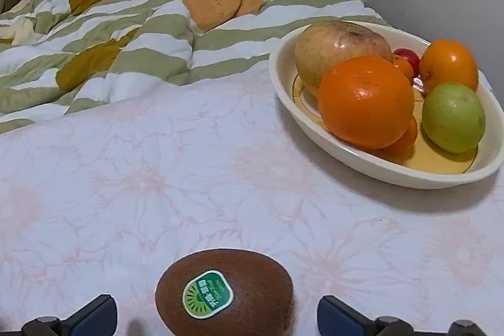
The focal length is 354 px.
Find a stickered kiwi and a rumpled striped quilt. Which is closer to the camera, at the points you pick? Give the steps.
Stickered kiwi: at (225, 300), depth ~ 14.0 cm
Rumpled striped quilt: at (44, 63), depth ~ 64.8 cm
Comparison: 14.0 < 64.8
Closer to the camera: stickered kiwi
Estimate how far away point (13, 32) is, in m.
0.778
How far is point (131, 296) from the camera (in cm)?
18.5
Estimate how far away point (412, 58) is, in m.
0.255
